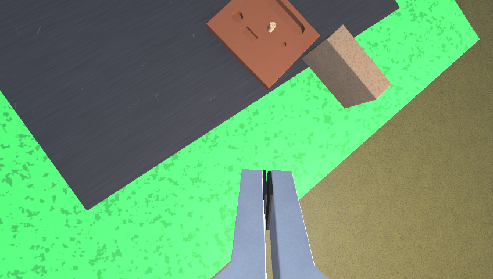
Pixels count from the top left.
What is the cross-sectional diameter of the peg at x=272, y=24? roughly 9 mm
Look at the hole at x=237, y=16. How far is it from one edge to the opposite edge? roughly 16 mm
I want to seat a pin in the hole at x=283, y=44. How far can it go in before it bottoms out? roughly 4 mm
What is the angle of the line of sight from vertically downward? roughly 13 degrees
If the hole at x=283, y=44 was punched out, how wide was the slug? roughly 8 mm
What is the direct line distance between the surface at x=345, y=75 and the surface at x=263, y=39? roughly 121 mm
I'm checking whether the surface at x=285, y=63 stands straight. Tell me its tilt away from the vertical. roughly 90 degrees
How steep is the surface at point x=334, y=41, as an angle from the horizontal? roughly 1 degree
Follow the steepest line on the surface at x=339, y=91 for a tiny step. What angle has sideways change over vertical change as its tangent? roughly 0 degrees
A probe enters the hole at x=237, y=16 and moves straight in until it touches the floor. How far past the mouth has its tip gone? roughly 8 mm
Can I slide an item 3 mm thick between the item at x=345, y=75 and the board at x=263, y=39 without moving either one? yep
